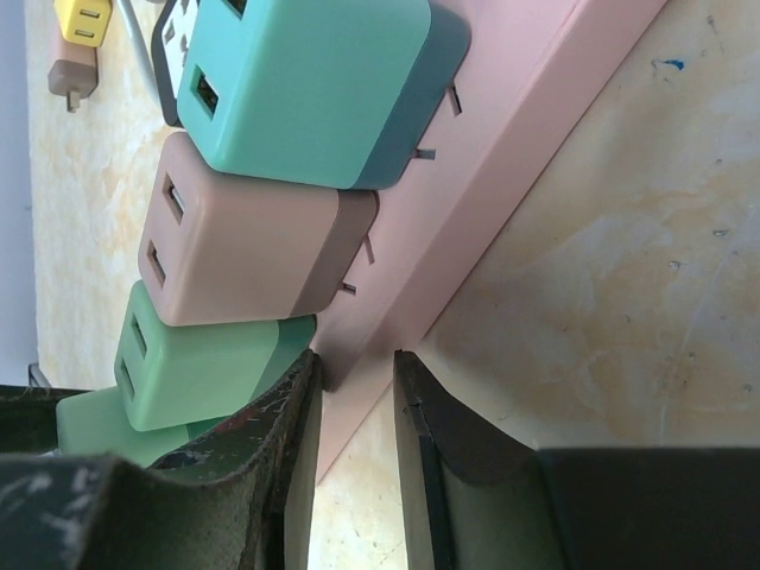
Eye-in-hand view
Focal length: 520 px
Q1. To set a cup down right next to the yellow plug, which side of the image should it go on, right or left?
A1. Left

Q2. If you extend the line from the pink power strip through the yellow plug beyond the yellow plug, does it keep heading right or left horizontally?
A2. Left

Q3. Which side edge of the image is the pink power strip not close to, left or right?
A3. Left

